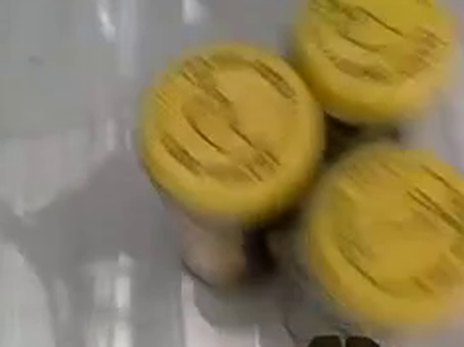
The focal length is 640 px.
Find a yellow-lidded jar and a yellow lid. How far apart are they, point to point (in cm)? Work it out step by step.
Yellow-lidded jar: pixel (397, 233), depth: about 16.8 cm
Yellow lid: pixel (376, 34), depth: about 18.6 cm
Offset across the image: about 5.8 cm
Depth offset = 18.6 - 16.8 = 1.8 cm
Total distance = sqrt(offset across the image^2 + depth offset^2) = sqrt(5.8^2 + 1.8^2) = 6.1 cm
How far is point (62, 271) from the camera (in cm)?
26.8
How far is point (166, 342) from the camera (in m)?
0.262
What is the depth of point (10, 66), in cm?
29.6
